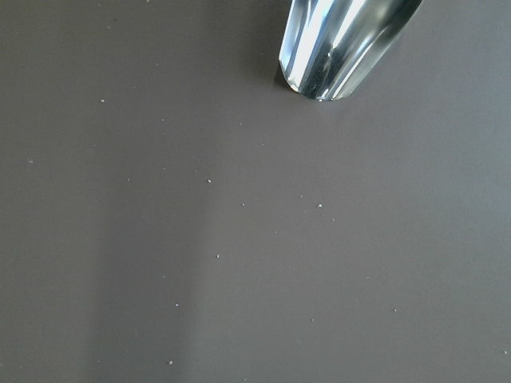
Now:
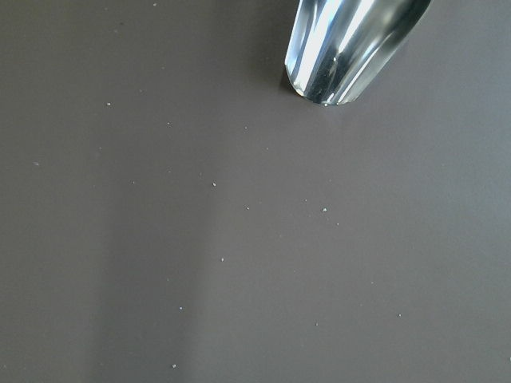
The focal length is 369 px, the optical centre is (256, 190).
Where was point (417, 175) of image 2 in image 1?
[412, 171]
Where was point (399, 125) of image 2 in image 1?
[394, 120]
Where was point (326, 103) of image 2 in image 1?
[320, 98]
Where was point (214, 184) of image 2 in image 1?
[209, 181]
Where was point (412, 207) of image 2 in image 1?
[407, 202]
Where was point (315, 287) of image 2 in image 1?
[311, 283]
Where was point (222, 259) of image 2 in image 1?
[218, 256]
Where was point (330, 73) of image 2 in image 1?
[325, 69]
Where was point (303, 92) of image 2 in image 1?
[297, 88]
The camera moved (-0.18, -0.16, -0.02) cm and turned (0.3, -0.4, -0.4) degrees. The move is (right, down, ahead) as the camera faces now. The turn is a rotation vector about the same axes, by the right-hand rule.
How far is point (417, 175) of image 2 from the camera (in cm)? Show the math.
In image 1: (412, 171)
Lens distortion: small
With the camera's turn undone = (412, 171) rotated by (-0.3, 0.4, 0.4) degrees = (415, 174)
Disparity in x = 415 - 417 = -2 px, too small to triangulate
Estimated depth: about 33.3 cm
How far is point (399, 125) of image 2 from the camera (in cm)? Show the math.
In image 1: (394, 120)
Lens distortion: small
With the camera's turn undone = (394, 120) rotated by (-0.3, 0.4, 0.4) degrees = (397, 123)
Disparity in x = 397 - 399 = -2 px, too small to triangulate
Estimated depth: about 33.0 cm
